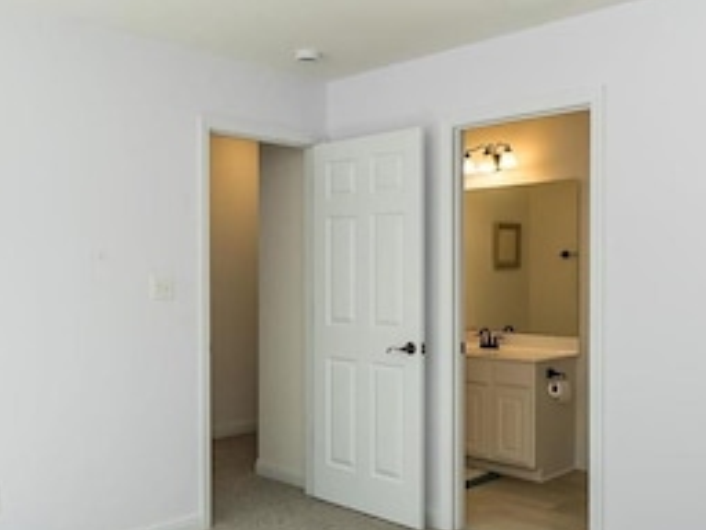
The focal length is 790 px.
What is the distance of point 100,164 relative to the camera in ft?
11.4

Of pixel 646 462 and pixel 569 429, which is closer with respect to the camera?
pixel 646 462

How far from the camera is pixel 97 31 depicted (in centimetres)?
351

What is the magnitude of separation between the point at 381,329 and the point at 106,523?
5.47ft

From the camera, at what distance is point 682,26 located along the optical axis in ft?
10.6

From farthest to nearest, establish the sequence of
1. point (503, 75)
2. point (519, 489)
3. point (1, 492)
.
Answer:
1. point (519, 489)
2. point (503, 75)
3. point (1, 492)

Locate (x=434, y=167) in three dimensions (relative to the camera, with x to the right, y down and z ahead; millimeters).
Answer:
(392, -471, 4030)

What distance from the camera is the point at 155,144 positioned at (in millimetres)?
3705

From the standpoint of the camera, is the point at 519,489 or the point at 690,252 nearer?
the point at 690,252

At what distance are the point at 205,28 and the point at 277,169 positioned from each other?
58.3 inches

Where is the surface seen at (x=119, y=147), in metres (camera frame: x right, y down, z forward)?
(-1.06, -0.52, 3.56)

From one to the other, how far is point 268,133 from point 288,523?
2042 millimetres

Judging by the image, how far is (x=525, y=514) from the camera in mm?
4242

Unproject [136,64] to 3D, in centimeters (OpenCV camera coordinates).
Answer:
(-100, -90, 364)

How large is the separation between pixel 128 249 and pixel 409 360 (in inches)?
58.5

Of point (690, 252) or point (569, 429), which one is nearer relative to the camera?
point (690, 252)

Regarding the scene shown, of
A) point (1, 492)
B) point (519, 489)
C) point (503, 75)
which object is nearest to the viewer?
point (1, 492)

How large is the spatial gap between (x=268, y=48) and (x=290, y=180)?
44.3 inches

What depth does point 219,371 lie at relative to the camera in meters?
6.27

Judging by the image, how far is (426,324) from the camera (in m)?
4.00

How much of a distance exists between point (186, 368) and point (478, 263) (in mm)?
2620

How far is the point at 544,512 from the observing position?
4.30 metres

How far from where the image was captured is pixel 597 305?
3.41 meters
